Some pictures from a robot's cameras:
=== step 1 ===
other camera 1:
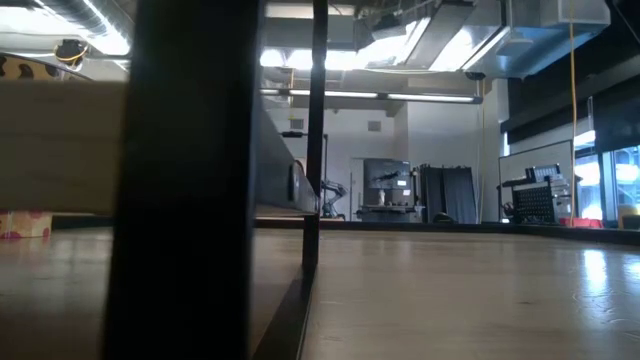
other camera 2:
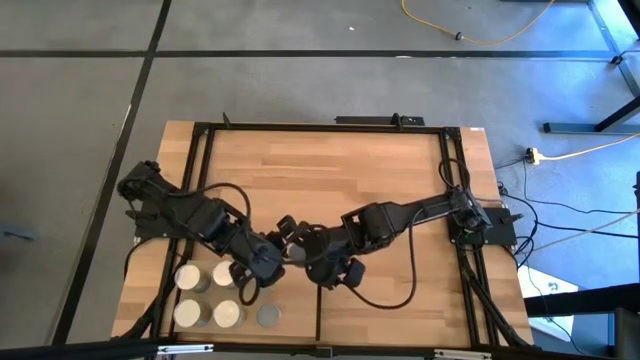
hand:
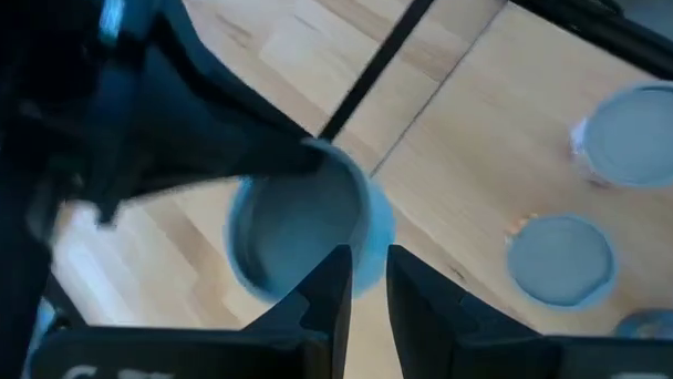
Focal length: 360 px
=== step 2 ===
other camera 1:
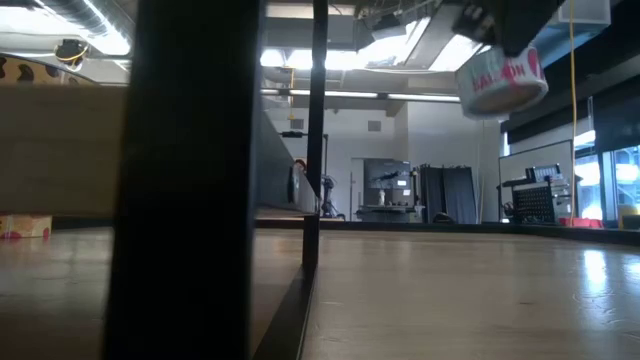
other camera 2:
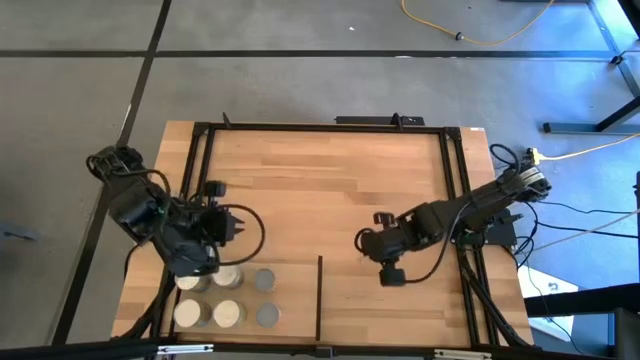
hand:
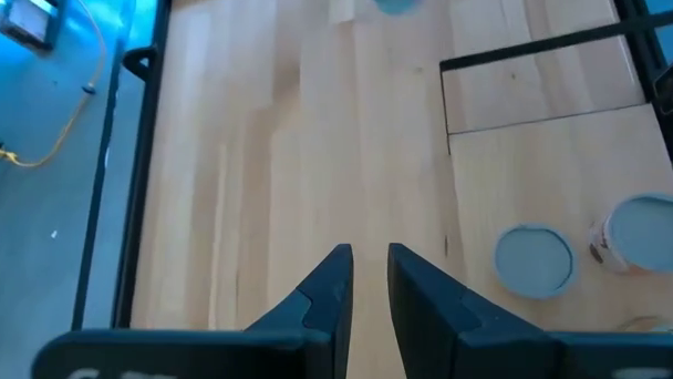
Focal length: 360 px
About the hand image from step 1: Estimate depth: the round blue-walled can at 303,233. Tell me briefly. 14.6cm from the camera.
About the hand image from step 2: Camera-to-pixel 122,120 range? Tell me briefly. Somewhere near 201.6cm.
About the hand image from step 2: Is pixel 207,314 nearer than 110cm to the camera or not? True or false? True
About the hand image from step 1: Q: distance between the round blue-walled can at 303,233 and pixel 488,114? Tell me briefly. 23.1cm or so.
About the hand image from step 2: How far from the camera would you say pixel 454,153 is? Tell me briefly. Close to 41.3cm.
